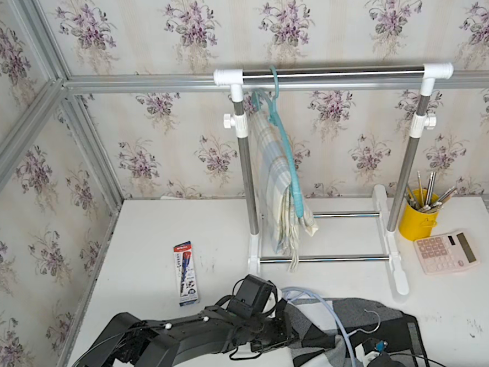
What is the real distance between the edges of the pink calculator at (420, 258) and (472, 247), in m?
0.142
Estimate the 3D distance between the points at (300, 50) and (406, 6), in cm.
24.9
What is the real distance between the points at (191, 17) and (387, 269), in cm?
75.4
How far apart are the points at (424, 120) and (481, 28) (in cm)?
29.8
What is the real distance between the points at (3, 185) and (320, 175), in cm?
77.5
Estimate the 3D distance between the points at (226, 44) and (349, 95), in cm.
32.7
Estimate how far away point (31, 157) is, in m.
0.879
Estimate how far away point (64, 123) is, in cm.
100.1
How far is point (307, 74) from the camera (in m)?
0.732
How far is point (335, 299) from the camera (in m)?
0.994
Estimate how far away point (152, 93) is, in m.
1.017
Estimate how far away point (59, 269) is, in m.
0.975
